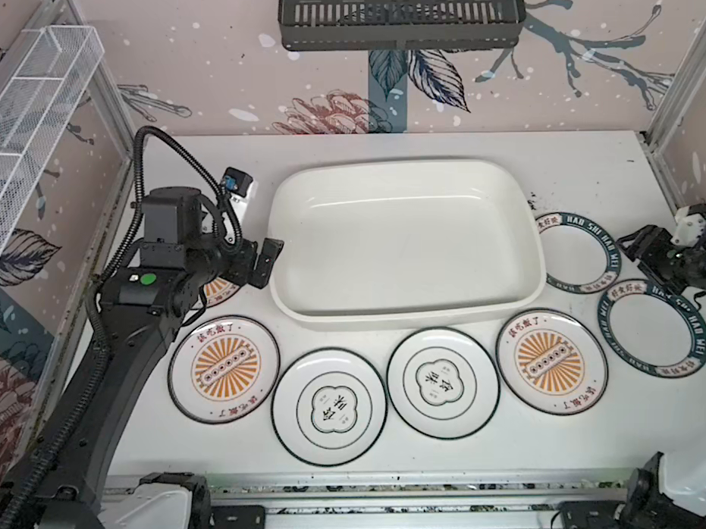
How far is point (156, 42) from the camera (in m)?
1.084
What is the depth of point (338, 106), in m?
1.216
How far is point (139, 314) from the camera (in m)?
0.535
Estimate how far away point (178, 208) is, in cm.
60.8
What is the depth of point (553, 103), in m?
1.215
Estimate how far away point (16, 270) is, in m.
0.897
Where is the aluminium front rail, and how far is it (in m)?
(462, 526), 0.765 m
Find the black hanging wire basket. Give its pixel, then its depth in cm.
(319, 9), 95.4 cm
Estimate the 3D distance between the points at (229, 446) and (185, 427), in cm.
7.7
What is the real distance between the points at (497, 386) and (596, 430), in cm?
15.7
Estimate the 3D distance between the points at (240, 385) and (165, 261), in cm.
35.9
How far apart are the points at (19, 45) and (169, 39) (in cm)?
27.0
